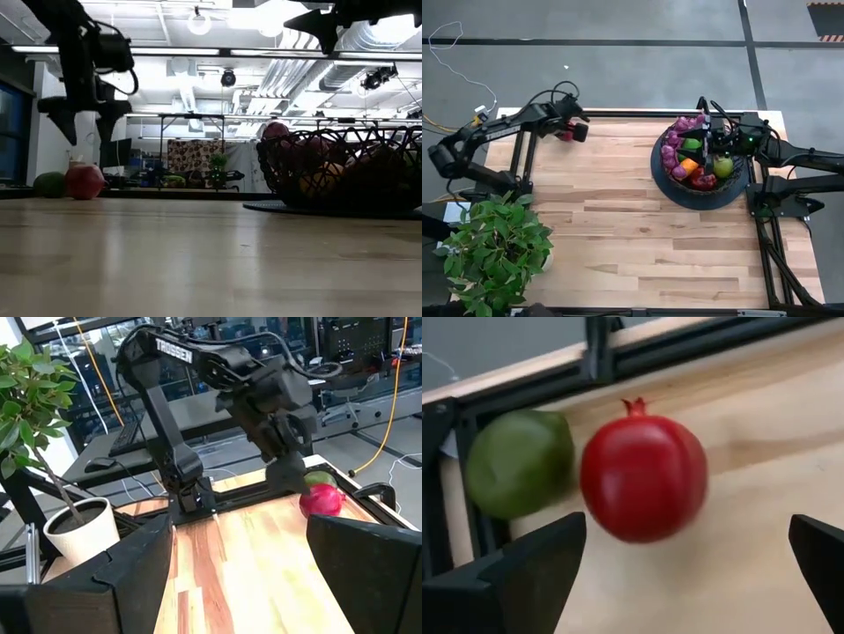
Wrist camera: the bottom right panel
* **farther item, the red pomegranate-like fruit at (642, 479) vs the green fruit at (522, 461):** The green fruit
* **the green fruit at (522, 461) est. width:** 8.4 cm
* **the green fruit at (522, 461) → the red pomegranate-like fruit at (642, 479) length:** 8.9 cm
